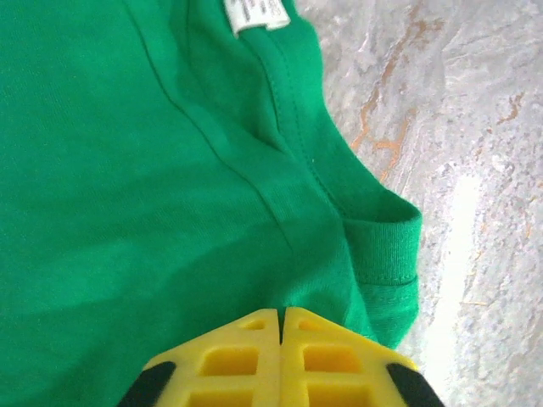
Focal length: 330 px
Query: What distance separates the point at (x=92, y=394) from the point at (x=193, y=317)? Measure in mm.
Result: 43 millimeters
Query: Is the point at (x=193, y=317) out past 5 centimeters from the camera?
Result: Yes
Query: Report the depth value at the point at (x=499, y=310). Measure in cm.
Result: 12.3 centimeters
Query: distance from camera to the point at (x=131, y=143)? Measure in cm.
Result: 11.8 centimeters
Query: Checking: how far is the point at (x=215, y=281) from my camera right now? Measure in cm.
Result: 11.1 centimeters
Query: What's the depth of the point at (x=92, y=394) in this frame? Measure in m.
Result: 0.110 meters
